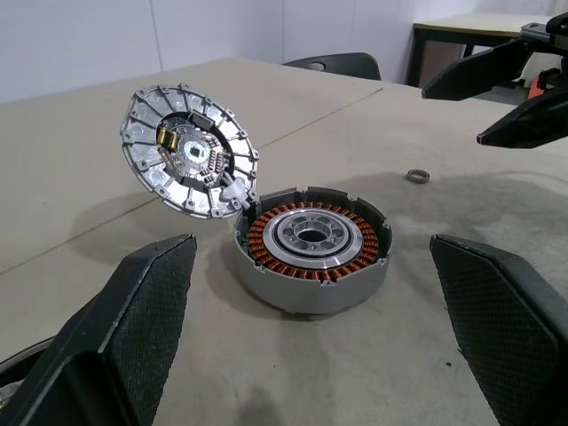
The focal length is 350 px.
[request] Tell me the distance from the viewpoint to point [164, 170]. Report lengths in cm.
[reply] 18.5cm
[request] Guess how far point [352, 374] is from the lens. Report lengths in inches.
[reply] 6.1in
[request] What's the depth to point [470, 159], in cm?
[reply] 34.7cm
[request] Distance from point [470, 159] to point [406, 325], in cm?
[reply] 23.7cm
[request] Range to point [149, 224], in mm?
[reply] 246mm
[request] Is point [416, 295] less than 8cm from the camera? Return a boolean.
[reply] False
